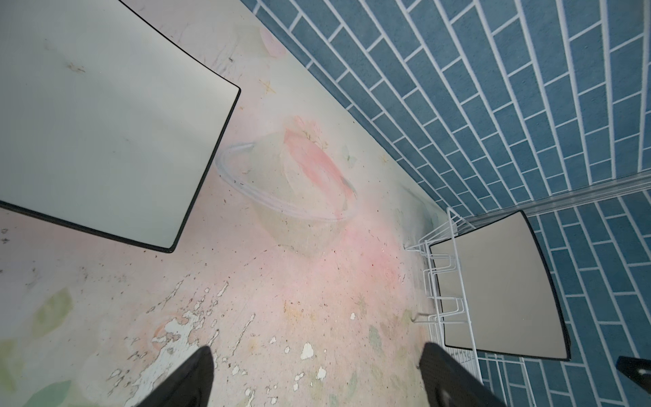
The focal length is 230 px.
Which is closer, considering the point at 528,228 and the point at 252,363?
the point at 252,363

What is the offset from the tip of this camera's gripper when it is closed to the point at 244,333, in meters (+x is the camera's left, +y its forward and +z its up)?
(0.078, 0.157, -0.063)

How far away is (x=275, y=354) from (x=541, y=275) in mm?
409

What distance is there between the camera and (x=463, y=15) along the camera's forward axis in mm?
373

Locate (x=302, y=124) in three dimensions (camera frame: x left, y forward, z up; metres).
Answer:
(0.025, 0.402, 0.161)

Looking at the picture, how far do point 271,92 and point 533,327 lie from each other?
542 mm

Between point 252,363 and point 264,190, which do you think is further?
point 264,190

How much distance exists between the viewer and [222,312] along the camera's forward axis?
0.241 m

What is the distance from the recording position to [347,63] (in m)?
0.459

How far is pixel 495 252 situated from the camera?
412 millimetres

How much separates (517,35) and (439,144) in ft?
0.772

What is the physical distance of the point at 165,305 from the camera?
8.28 inches

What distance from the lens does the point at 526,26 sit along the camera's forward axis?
374 millimetres

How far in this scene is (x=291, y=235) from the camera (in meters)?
0.325

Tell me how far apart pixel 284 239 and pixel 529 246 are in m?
0.392

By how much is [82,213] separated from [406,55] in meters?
0.525

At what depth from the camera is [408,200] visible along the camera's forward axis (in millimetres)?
610

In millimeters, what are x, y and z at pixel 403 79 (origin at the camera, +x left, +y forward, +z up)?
(-180, 470, 275)

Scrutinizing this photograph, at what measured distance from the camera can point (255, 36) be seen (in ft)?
1.243

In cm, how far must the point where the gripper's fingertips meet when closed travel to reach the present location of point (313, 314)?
23.4

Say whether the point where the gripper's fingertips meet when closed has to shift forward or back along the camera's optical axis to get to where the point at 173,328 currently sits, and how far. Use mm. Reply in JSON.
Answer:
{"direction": "forward", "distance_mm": 116}

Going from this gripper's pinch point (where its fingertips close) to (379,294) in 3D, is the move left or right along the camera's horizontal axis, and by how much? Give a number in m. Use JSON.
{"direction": "right", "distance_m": 0.118}

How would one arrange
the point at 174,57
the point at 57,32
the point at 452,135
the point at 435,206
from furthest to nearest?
1. the point at 435,206
2. the point at 452,135
3. the point at 174,57
4. the point at 57,32

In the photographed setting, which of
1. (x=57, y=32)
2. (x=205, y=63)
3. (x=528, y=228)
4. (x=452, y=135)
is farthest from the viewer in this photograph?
(x=452, y=135)

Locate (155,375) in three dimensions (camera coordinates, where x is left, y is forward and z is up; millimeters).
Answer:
(138, 194, -121)

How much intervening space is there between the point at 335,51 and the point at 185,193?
0.389 m

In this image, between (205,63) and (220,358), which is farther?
(205,63)
